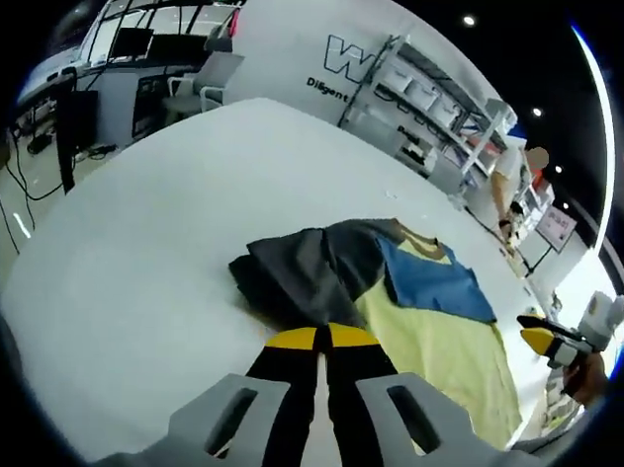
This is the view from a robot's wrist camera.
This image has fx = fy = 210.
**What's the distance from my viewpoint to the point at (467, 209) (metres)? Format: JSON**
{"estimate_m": 1.280}

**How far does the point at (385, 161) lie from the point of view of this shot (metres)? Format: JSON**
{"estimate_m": 0.781}

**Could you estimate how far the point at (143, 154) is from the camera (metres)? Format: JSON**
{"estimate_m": 0.194}

